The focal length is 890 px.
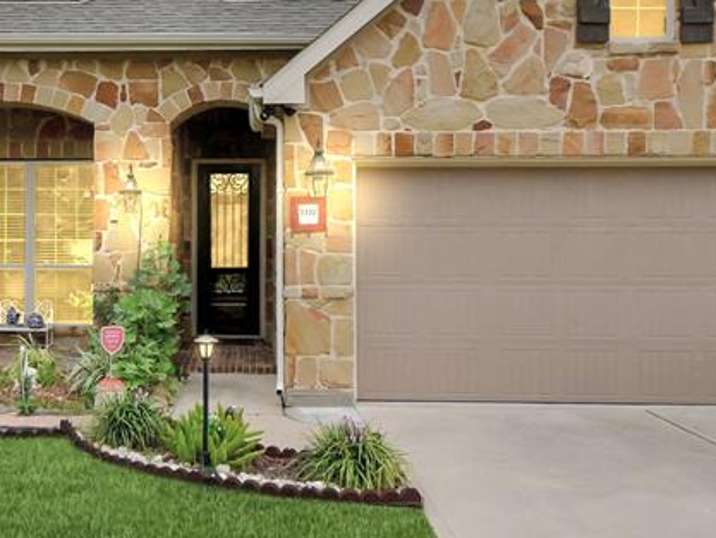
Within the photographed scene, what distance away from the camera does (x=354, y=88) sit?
30.4 ft

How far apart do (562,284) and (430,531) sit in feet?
15.8

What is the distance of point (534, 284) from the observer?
9870 millimetres

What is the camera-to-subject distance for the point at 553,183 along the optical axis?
992cm

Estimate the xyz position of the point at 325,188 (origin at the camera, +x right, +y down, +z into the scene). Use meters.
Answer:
(-0.37, -0.83, 9.23)

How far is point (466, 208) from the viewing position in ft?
32.1

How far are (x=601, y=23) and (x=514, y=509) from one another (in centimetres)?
539

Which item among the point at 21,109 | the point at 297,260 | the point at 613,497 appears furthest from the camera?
the point at 21,109

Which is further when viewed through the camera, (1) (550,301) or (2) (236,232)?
(2) (236,232)

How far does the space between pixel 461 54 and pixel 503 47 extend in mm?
434

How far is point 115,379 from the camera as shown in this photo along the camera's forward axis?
8.73m

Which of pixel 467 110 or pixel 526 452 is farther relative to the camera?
pixel 467 110

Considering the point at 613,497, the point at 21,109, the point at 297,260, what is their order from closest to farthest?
the point at 613,497
the point at 297,260
the point at 21,109

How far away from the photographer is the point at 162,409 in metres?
7.95

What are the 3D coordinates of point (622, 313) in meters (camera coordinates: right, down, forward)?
(2.65, 0.45, 9.96)

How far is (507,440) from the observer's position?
27.0ft

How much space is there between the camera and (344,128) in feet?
30.5

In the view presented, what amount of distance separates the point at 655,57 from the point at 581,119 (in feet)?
3.13

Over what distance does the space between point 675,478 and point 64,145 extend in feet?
27.4

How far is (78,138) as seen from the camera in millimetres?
11706

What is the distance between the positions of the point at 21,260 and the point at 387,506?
7517 mm

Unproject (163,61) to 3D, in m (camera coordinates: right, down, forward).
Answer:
(-2.39, -2.56, 10.69)

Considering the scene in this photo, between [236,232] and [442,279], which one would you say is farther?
[236,232]
